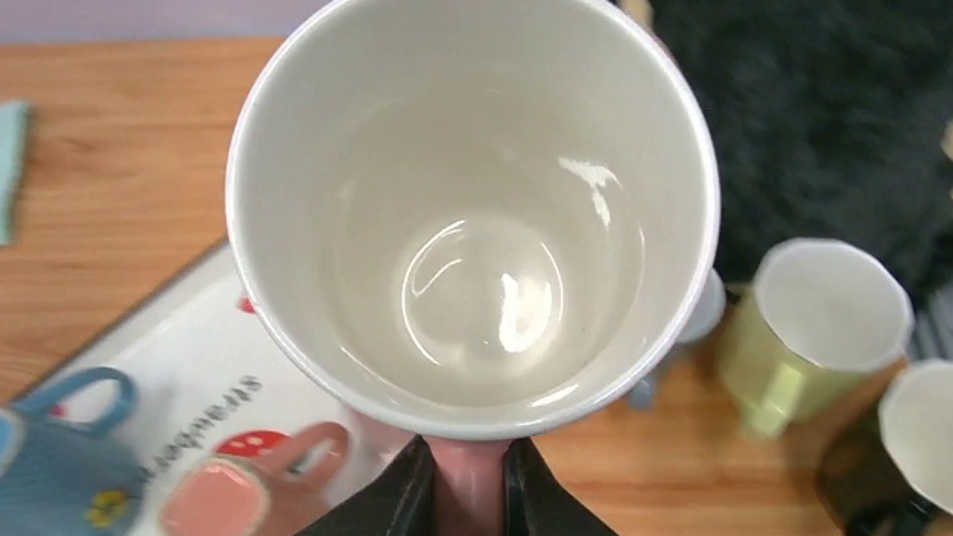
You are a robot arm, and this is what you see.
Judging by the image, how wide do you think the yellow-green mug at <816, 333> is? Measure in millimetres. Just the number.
112
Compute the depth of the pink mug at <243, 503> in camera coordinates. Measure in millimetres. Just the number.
316
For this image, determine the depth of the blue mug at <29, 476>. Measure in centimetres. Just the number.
33.4
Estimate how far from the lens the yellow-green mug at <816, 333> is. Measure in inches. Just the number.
13.7
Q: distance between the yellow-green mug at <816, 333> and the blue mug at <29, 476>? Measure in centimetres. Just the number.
41.9
